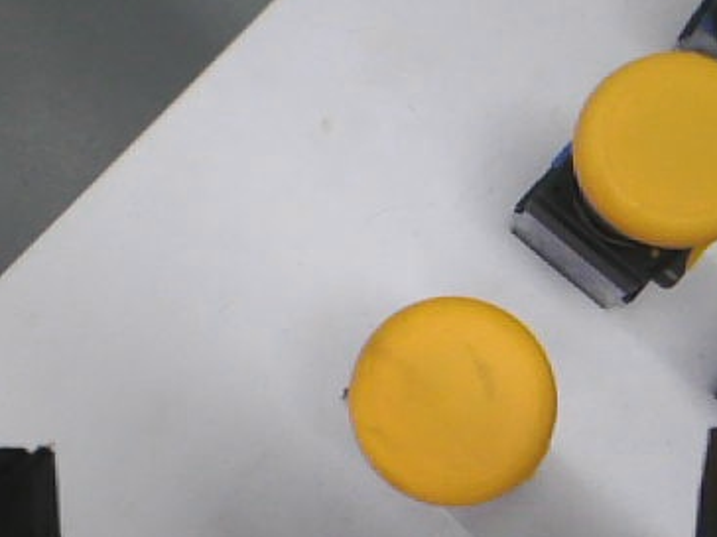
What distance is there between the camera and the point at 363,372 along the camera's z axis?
0.177m

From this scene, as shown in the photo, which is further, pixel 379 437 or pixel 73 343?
pixel 73 343

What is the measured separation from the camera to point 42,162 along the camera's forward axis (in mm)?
1048

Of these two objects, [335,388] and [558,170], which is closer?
[558,170]

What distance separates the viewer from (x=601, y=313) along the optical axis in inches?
9.90

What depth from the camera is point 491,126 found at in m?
0.262

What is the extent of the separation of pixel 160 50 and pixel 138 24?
0.128ft

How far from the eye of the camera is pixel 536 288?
0.253m

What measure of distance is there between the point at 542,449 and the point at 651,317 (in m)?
0.090

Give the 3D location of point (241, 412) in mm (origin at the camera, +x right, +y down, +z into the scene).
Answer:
(-30, 37, 249)

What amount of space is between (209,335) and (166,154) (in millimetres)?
51

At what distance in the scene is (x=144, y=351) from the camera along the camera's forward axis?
9.92 inches

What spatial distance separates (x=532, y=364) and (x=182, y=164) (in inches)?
4.95

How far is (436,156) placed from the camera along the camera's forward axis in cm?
26.1

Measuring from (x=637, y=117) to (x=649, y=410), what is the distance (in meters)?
0.093

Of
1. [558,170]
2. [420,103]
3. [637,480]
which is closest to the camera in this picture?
[558,170]

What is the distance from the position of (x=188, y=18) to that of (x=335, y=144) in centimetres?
86.9

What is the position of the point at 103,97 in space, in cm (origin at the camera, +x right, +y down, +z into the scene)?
(-27.7, -18.6, 106.2)

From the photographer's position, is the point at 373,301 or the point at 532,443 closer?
the point at 532,443

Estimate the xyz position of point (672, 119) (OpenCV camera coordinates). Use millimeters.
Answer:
(59, -28, 183)

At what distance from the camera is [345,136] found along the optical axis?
0.861 ft

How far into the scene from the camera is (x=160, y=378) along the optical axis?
251mm

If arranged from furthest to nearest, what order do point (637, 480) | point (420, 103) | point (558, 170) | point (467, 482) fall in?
point (420, 103) → point (637, 480) → point (558, 170) → point (467, 482)
